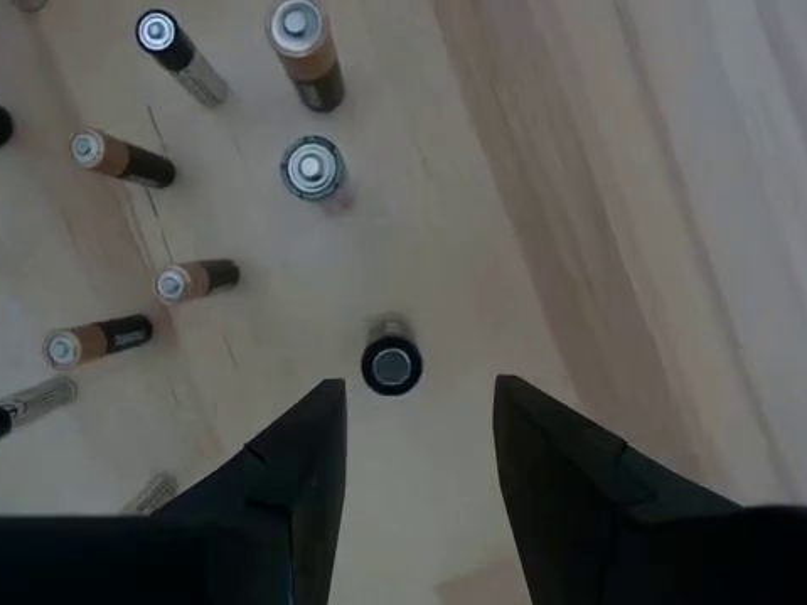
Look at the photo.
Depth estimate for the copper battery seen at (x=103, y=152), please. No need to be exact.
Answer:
about 13 cm
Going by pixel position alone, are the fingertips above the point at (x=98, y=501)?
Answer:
yes
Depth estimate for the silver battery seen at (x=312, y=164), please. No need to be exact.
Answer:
about 12 cm
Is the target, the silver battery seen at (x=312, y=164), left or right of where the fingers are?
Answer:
left
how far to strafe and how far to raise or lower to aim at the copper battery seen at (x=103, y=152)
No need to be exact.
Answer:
7 cm left, 4 cm up
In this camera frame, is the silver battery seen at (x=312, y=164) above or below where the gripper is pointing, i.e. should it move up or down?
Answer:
up
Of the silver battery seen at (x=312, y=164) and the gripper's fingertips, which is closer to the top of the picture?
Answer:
the silver battery seen at (x=312, y=164)
